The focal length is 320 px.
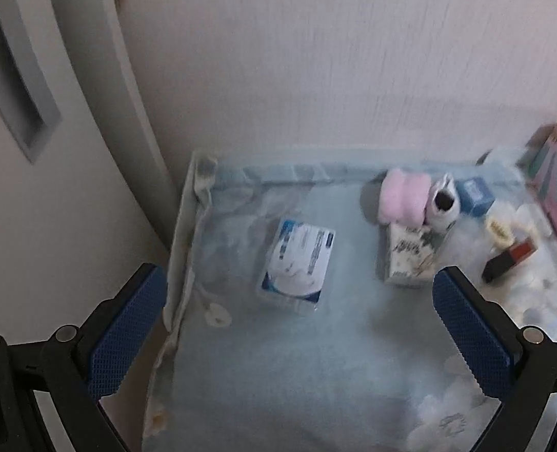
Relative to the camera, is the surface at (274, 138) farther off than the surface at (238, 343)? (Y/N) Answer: Y
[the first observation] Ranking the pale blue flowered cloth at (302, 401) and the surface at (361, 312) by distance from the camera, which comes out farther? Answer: The more distant is the surface at (361, 312).
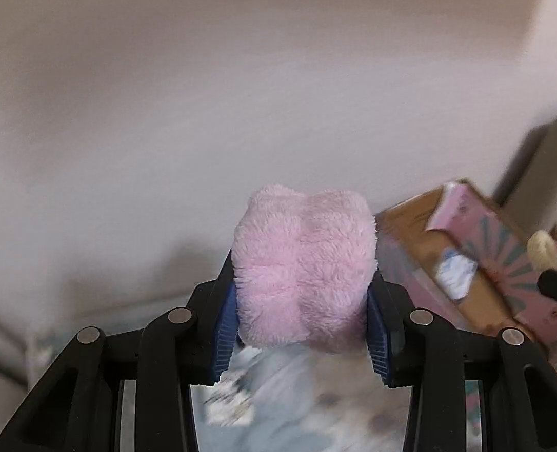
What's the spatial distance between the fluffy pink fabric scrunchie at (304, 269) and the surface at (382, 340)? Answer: My estimate is 0.034 m.
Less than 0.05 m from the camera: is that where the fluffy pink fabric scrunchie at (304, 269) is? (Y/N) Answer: N
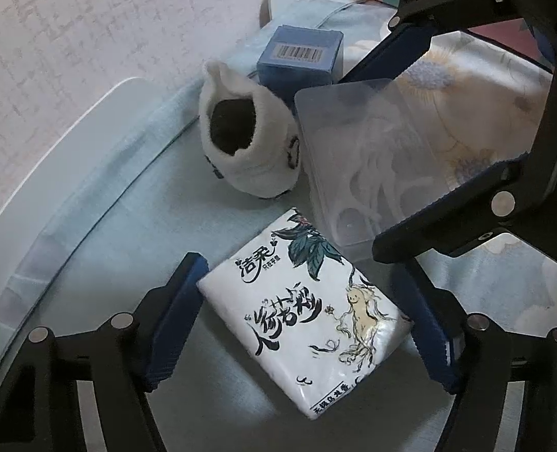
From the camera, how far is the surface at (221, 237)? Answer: Somewhere near 0.129 m.
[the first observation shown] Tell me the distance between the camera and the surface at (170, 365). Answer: It's about 0.257 m away.
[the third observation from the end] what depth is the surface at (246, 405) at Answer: The surface at (246, 405) sits about 0.239 m away.
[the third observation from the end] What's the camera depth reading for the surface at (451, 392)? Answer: I'd say 0.228 m.
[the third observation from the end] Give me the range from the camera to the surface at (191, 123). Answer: About 0.312 m.
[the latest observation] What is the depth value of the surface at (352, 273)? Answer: Approximately 0.104 m.
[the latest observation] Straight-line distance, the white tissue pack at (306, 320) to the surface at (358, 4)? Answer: That's roughly 0.228 m.
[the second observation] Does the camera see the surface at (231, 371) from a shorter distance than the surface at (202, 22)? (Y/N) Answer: N
